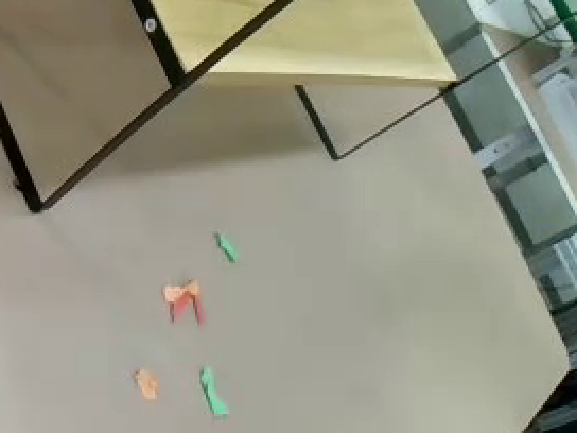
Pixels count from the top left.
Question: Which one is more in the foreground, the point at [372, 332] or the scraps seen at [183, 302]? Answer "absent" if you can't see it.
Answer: the scraps seen at [183, 302]

